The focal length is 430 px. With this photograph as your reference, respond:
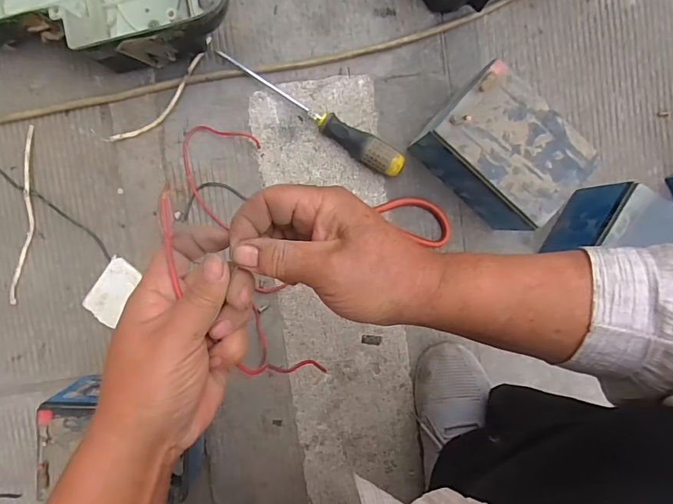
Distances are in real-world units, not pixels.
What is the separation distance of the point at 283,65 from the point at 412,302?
390 millimetres

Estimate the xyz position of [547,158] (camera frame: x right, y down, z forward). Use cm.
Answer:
(21.1, -9.4, 45.5)

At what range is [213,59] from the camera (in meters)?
0.51

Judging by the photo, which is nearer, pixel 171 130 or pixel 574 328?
pixel 574 328

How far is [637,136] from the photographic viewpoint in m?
0.57

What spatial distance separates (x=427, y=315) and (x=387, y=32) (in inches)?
16.30

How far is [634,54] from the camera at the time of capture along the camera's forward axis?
56.5 centimetres

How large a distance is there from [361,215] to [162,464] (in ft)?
0.58

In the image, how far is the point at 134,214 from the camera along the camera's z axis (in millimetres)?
509

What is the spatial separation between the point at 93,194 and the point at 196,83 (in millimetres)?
183

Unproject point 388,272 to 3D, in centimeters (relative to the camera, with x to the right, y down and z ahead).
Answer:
(2.7, 1.1, 23.5)

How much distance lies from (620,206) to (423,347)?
0.859ft

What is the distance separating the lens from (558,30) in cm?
55.3

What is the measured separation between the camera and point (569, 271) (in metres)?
0.25

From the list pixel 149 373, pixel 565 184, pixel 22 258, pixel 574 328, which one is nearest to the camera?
pixel 149 373

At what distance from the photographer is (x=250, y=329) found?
0.52 m

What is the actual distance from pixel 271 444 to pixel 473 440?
23.9cm

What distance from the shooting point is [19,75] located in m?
0.49

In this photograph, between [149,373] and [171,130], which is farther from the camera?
[171,130]

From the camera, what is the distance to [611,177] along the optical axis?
0.57 meters

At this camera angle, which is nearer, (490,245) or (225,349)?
(225,349)

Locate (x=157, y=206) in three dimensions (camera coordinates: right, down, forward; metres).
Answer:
(-0.219, -0.055, 0.511)

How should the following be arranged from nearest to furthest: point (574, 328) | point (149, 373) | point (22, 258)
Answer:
point (149, 373)
point (574, 328)
point (22, 258)
